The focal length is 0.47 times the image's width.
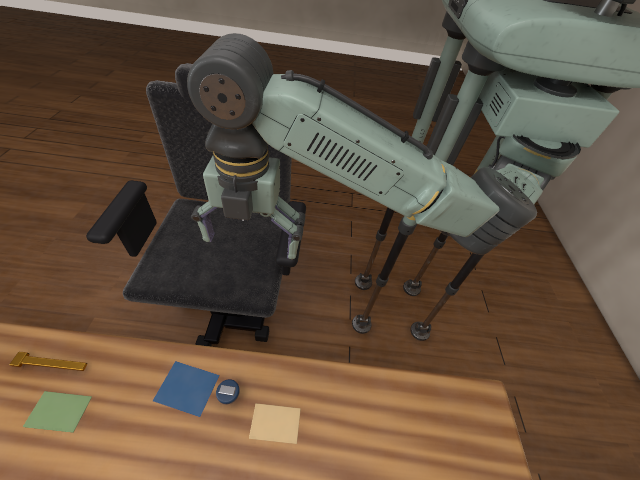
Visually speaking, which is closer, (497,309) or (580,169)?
(497,309)

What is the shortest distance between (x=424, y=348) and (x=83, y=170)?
7.863 ft

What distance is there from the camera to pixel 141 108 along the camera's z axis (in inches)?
105.14

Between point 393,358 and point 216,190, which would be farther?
point 393,358

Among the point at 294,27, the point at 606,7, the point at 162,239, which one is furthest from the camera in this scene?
the point at 294,27

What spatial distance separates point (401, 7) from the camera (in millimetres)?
3954

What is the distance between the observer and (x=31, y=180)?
1.980m

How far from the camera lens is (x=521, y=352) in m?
1.545

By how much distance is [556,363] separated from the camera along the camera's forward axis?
1.525 meters

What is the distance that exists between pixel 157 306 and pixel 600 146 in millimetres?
2664

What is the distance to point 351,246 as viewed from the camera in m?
1.887

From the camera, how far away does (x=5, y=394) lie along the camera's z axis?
1.915 feet

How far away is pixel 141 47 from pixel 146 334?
356.4cm

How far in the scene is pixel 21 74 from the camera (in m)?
2.845

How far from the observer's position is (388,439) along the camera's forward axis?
598 millimetres

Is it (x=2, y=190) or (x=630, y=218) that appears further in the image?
(x=2, y=190)

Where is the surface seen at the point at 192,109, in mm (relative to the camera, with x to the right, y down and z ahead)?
(-416, -426, 1012)

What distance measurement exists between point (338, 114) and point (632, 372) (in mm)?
2110

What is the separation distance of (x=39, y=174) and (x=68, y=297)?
1.074 metres

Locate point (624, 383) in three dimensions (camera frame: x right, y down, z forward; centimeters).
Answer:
(146.6, 69.1, 149.3)

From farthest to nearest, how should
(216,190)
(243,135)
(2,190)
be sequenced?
(2,190) > (216,190) > (243,135)

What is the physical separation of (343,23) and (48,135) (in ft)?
11.925

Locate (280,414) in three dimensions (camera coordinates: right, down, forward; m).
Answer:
(-0.077, 0.341, 0.606)
